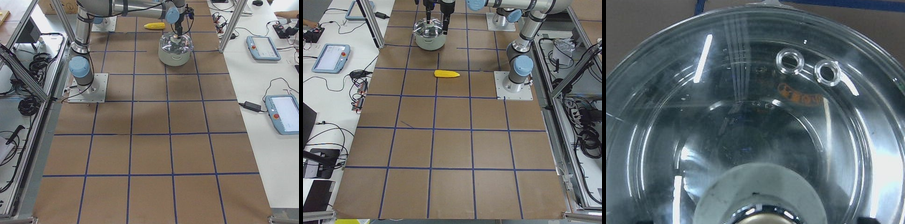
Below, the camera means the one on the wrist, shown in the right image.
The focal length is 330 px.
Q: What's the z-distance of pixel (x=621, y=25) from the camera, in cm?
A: About 32.3 cm from the camera.
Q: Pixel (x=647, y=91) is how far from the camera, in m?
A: Roughly 0.215 m.
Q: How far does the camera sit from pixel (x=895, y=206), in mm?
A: Its depth is about 233 mm.
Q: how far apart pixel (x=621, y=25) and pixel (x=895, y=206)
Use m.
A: My estimate is 0.289 m.
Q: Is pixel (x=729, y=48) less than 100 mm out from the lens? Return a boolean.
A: False
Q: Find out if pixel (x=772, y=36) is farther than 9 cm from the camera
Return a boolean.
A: True
